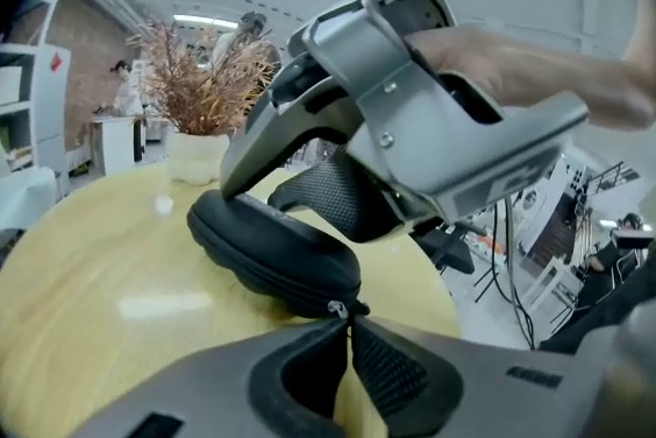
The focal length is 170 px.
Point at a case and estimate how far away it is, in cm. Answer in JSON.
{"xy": [266, 245], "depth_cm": 9.9}
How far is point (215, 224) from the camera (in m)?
0.12
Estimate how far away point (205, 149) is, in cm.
20.2
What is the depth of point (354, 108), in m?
0.09
